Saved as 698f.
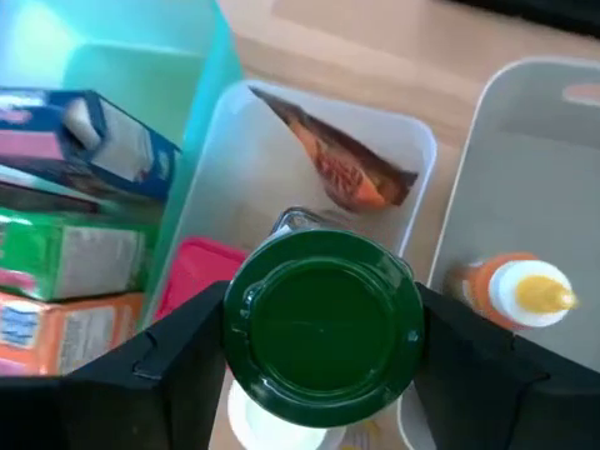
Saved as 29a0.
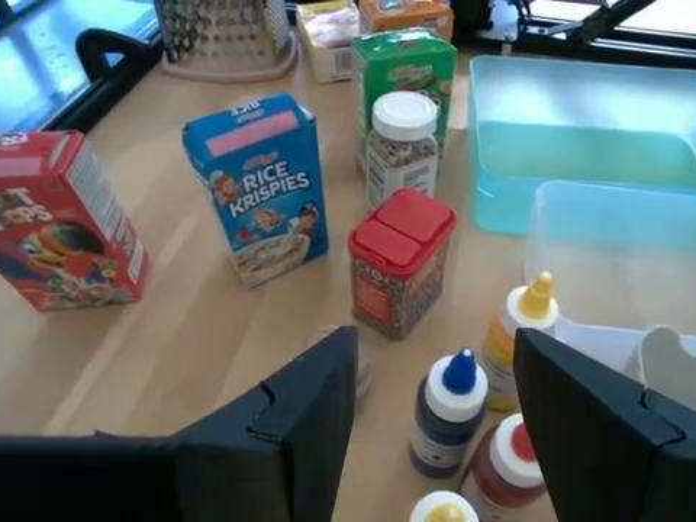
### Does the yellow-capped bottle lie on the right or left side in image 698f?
Right.

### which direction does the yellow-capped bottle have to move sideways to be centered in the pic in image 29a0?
Left.

